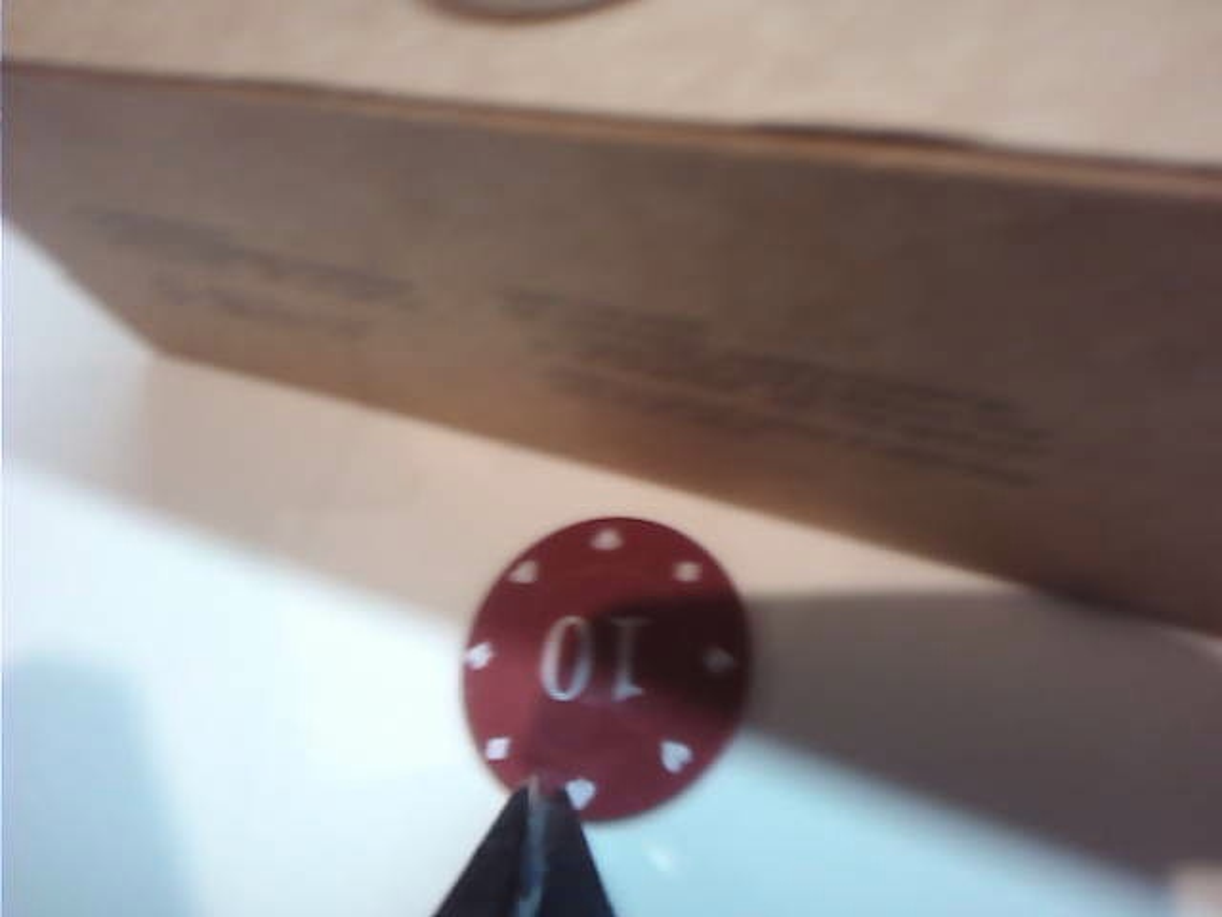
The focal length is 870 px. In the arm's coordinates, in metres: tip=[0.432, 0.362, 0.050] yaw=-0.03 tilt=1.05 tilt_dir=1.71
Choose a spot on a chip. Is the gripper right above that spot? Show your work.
Chip: pixel (606, 665)
Spot straight below the gripper: (573, 805)
Gap right in the picture: about 0.004 m
Gap up in the picture: about 0.016 m
Picture right, in the arm's axes = (cos(yaw), sin(yaw)) = (cos(-0.03), sin(-0.03)) = (1.000, -0.030)
Picture up, in the arm's axes = (-sin(yaw), cos(yaw)) = (0.030, 1.000)
Move = gap right * picture right + gap up * picture up = 0.004 * (1.000, -0.030) + 0.016 * (0.030, 1.000) = (0.004, 0.016) m
Target = tip + move = (0.432, 0.362) + (0.004, 0.016) = (0.436, 0.378) m
Length of the move = sqrt(0.004^2 + 0.016^2) = 0.016 m
Lined up (within 0.02 m)? 0.016 < 0.02, so yes
